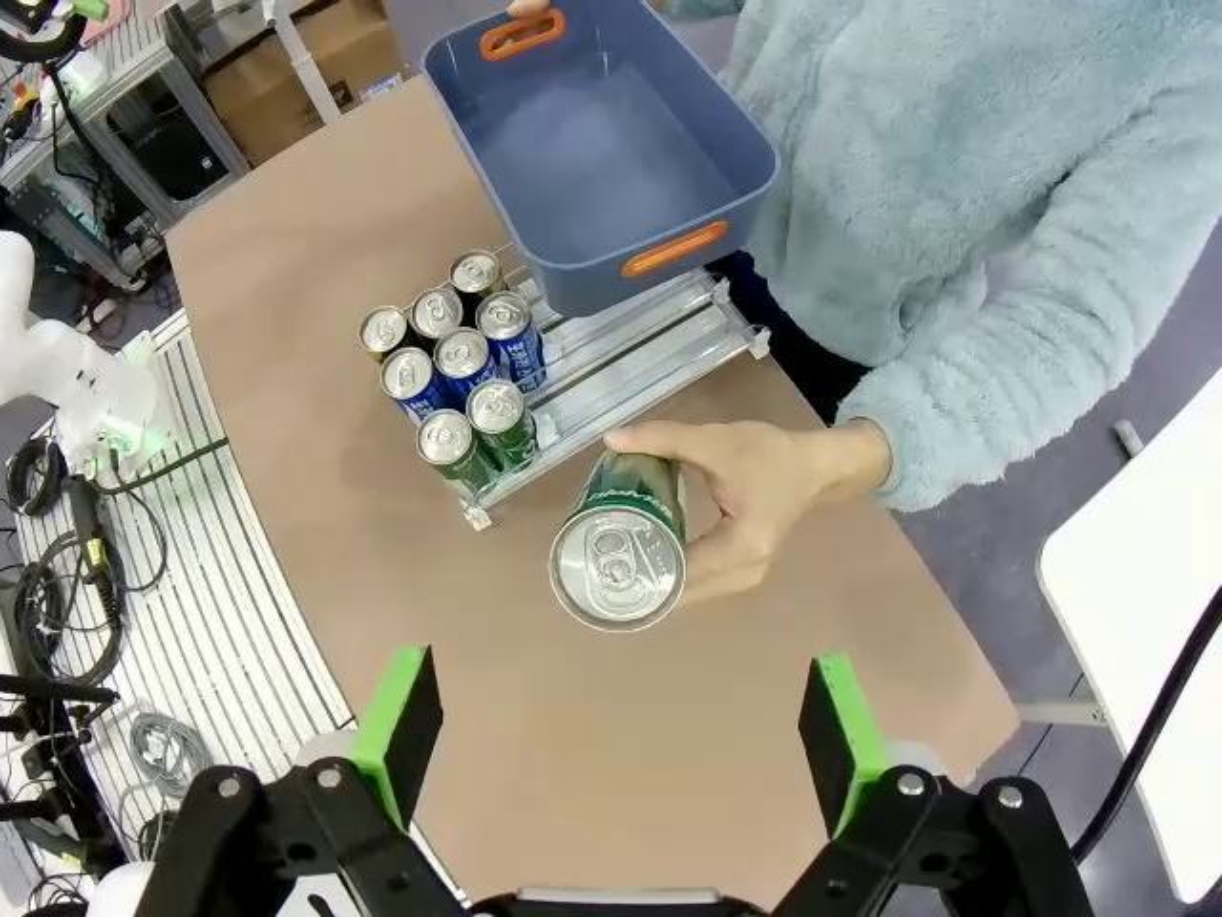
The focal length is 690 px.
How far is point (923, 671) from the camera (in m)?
0.651
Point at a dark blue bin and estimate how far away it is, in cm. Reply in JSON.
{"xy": [625, 170], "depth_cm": 54.5}
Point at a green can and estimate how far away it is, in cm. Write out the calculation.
Pixel: (499, 415)
Edges: (479, 436), (527, 412)
Span in the image = sqrt((527 - 479)**2 + (436 - 412)**2) = 54 px
Physical span ~ 4.7 cm
Depth = focal length * physical span / span in the image = 690 * 4.7 / 54 = 60.1 cm
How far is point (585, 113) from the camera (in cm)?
56.0
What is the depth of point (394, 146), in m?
0.873
